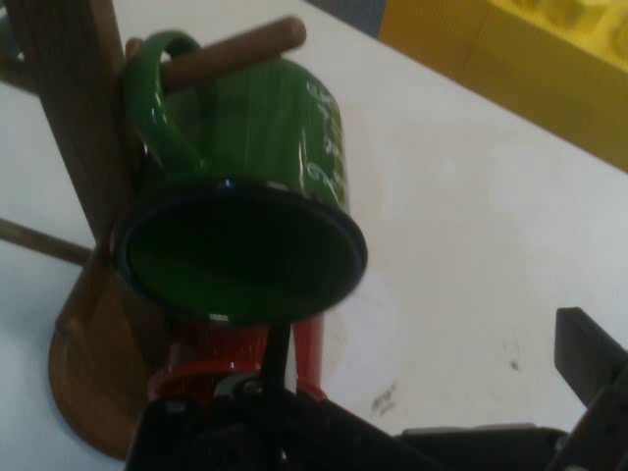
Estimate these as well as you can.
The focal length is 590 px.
So how far away from us is the spot at (79, 356) in this picture?
15.6 in
So how far away from us is the spot at (98, 266) in this picture?
9.1 in
So how far away from us is the spot at (556, 297) in this picture?
18.6 in
